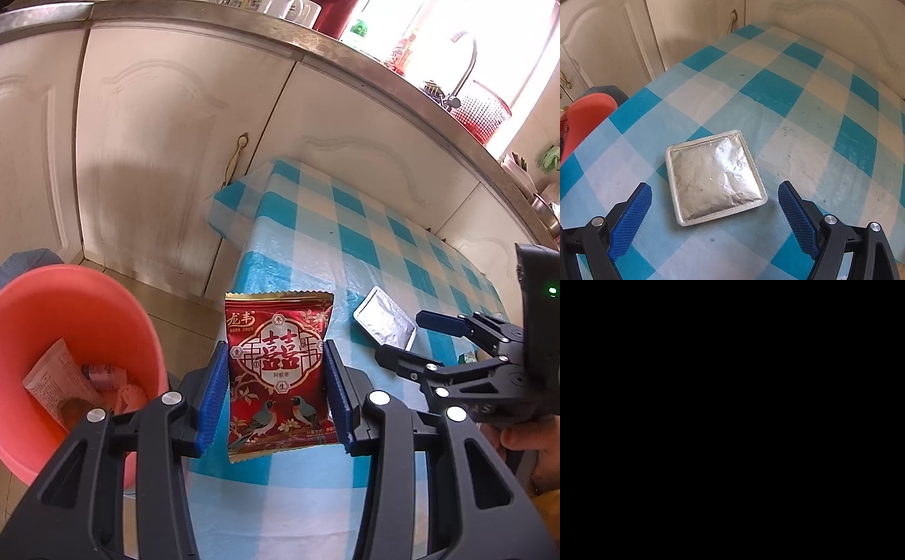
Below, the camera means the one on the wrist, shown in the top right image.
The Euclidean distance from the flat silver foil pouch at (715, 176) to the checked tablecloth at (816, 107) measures 0.130 m.
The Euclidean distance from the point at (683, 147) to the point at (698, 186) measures 0.033 m.
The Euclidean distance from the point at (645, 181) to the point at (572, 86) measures 0.587 m.
